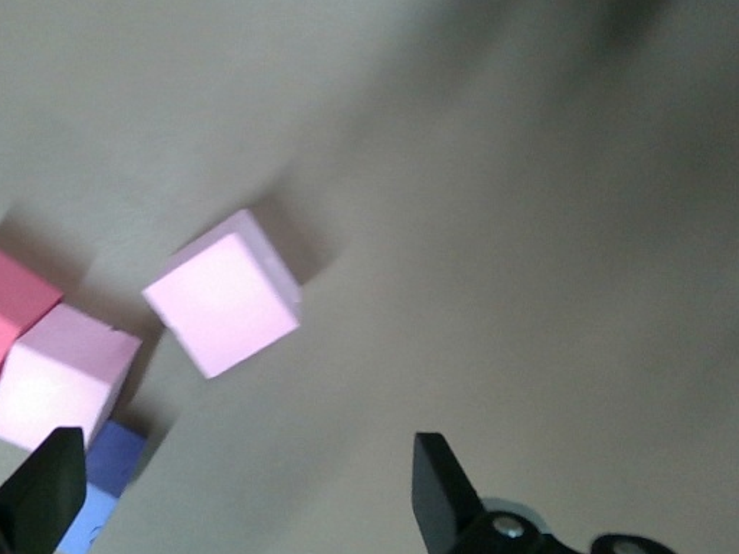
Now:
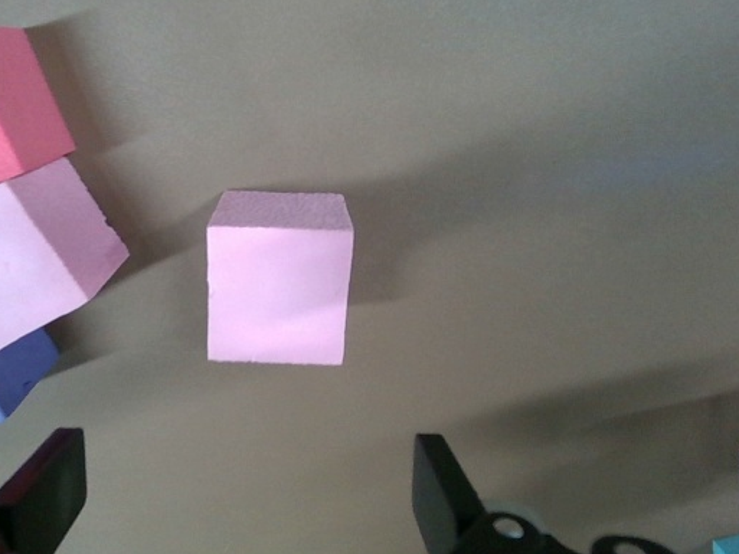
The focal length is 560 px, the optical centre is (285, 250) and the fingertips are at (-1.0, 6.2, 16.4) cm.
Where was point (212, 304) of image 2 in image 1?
[185, 338]
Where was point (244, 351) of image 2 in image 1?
[229, 356]
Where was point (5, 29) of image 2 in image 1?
out of view
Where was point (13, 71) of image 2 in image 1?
out of view
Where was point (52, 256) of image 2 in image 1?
[70, 371]
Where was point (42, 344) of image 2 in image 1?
[127, 438]
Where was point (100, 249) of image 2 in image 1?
[111, 349]
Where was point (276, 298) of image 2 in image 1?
[221, 307]
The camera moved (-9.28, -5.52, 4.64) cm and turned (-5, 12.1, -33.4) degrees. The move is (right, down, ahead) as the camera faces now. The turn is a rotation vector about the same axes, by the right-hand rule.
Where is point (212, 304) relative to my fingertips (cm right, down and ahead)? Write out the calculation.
Match in image 1: (185, 338)
Lens distortion: small
Corrected for the turn = (185, 338) rotated by (5, -12.1, 33.4) degrees = (43, 187)
Shift in x = 43 - 212 = -169 px
Pixels from centre = 43 - 285 = -242 px
Depth = (focal length · move right - pixels from centre · move ahead) / shift = (560 · (-9.28) - (-242) · 4.64) / (-169) = (-5196.8 - (-1122.88)) / (-169) = -4073.92 / (-169) = 24.1 cm
Right of the camera = (x - centre x) · depth / focal length = (212 - 285) · 24.1 / 560 = -3.1 cm
Down from the camera = (y - centre y) · depth / focal length = (304 - 250) · 24.1 / 560 = 2.3 cm
Offset = (right, down, depth) - fingertips = (-3.1, 2.3, 24.1) - (-1.0, 6.2, 16.4) = (-2.1, -3.9, 7.7) cm
Between the fingers? no
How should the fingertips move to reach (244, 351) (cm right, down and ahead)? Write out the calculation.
Match in image 1: (229, 356)
Lens distortion: small
Corrected for the turn = (229, 356) rotated by (5, -12.1, 33.4) degrees = (75, 228)
Shift in x = 75 - 244 = -169 px
Pixels from centre = 75 - 285 = -210 px
Depth = (focal length · move right - pixels from centre · move ahead) / shift = (560 · (-9.28) - (-210) · 4.64) / (-169) = (-5196.8 - (-974.4)) / (-169) = -4222.4 / (-169) = 25.0 cm
Right of the camera = (x - centre x) · depth / focal length = (244 - 285) · 25.0 / 560 = -1.8 cm
Down from the camera = (y - centre y) · depth / focal length = (351 - 250) · 25.0 / 560 = 4.5 cm
Offset = (right, down, depth) - fingertips = (-1.8, 4.5, 25.0) - (-1.0, 6.2, 16.4) = (-0.8, -1.7, 8.6) cm
Between the fingers? no
